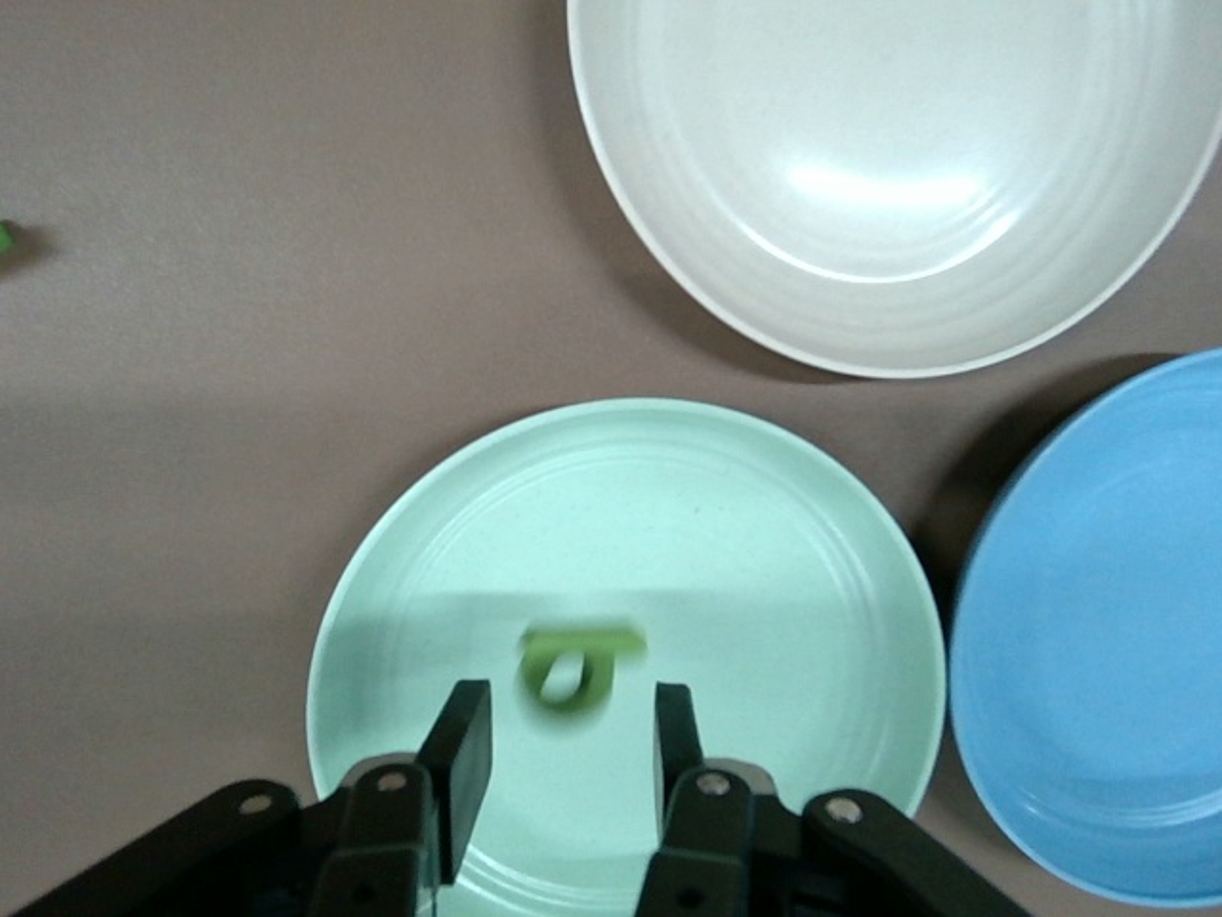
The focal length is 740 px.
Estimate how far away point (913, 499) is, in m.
0.258
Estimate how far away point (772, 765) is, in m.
0.260
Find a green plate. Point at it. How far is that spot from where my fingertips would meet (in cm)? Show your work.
Where the fingertips would meet: pixel (570, 746), depth ~ 16.4 cm
Green plate: pixel (684, 530), depth ~ 24.3 cm
Ahead = object depth - fingertip depth = 24.3 - 16.4 = 7.9 cm
Right of the fingertips ~ 3.2 cm
Down from the fingertips ~ -4.1 cm
Distance = sqrt(ahead**2 + right**2 + down**2) = sqrt(7.9**2 + 3.2**2 + (-4.1)**2) = 9.5 cm
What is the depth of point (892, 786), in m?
0.253
